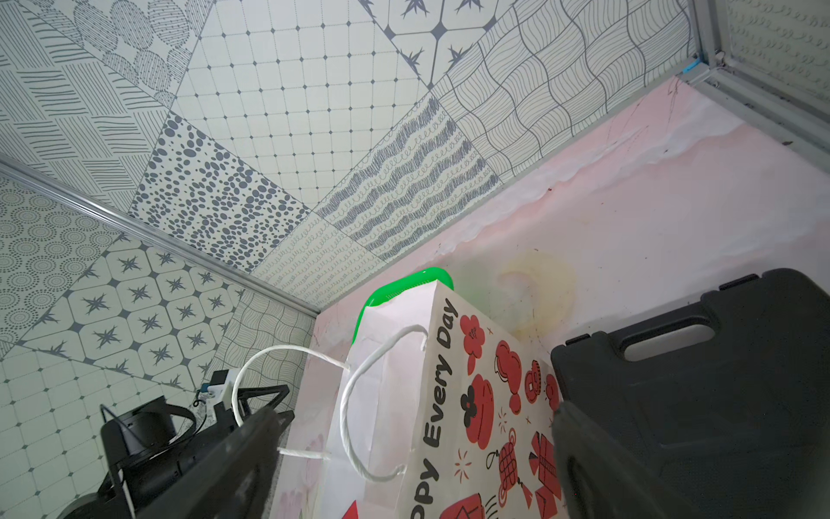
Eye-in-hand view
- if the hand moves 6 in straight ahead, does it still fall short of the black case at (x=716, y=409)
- no
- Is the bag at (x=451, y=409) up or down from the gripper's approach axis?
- down
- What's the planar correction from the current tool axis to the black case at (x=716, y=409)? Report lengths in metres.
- right by 0.259 m, then down by 0.134 m
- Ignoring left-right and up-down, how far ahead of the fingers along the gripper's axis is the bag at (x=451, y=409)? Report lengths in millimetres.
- approx. 98 mm
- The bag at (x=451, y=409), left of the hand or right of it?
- right
